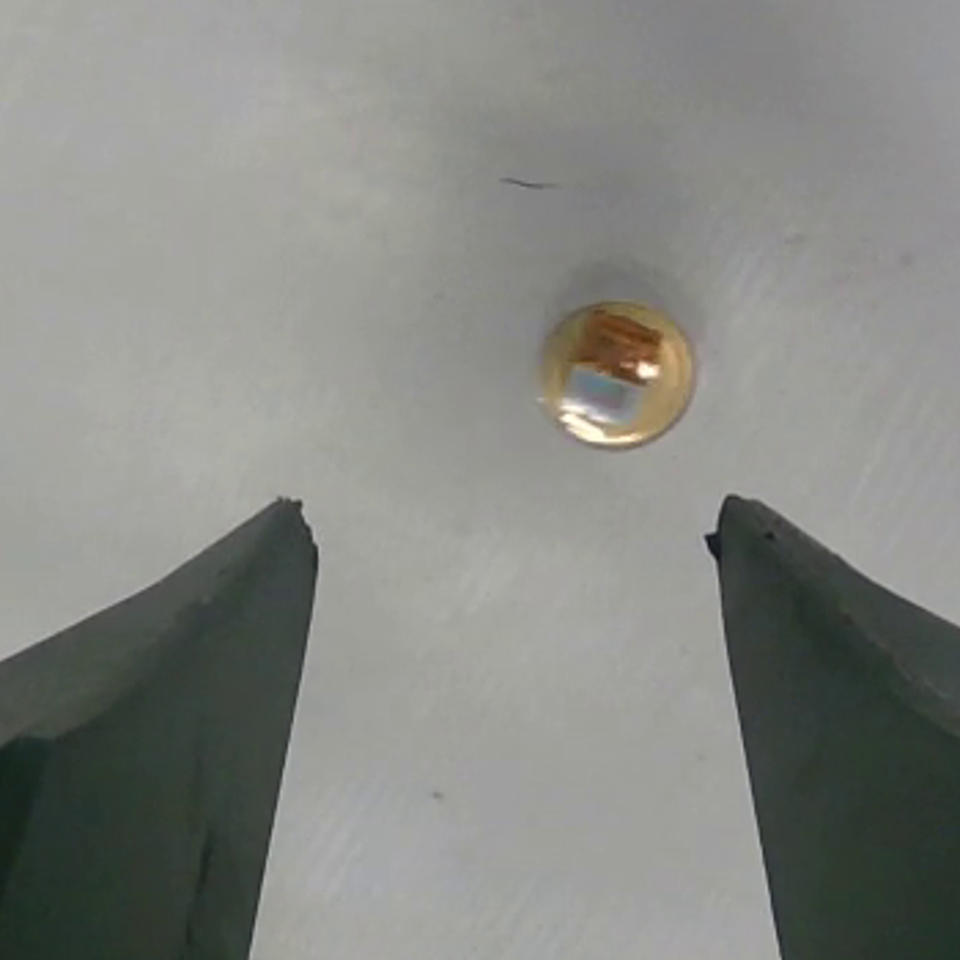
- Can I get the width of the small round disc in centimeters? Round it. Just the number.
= 4
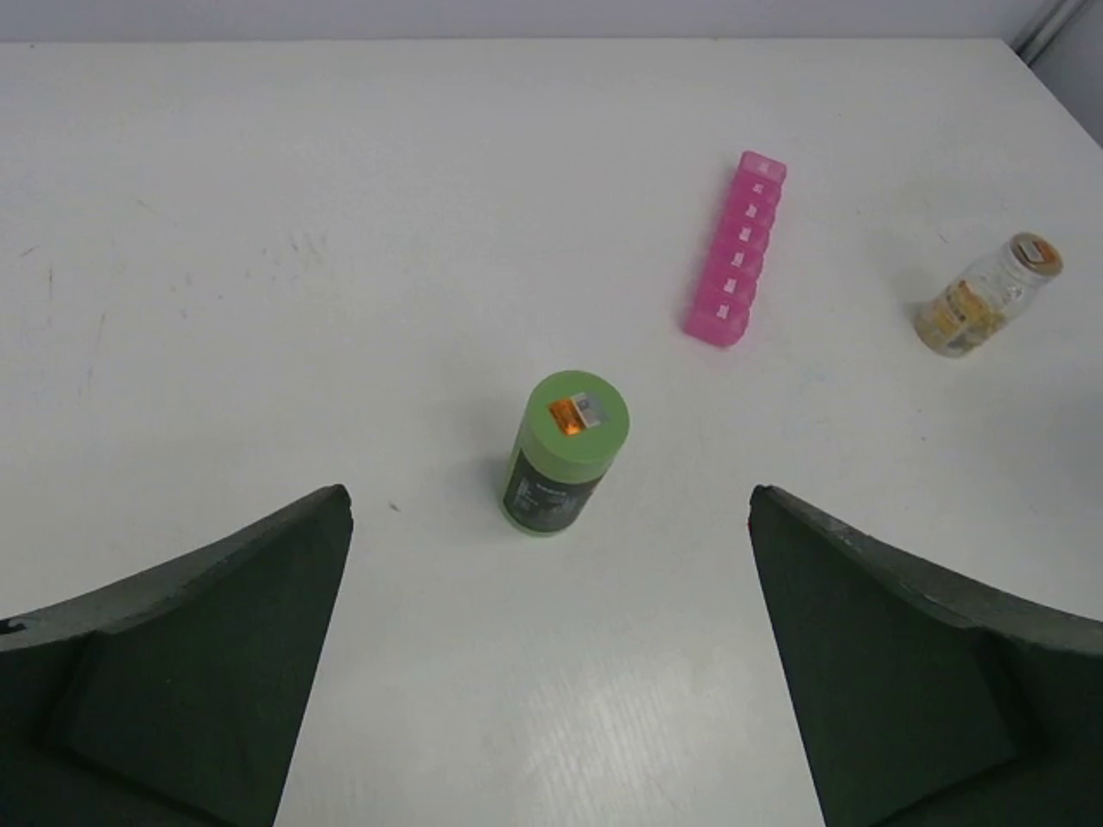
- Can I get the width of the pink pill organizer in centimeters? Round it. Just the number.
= 4
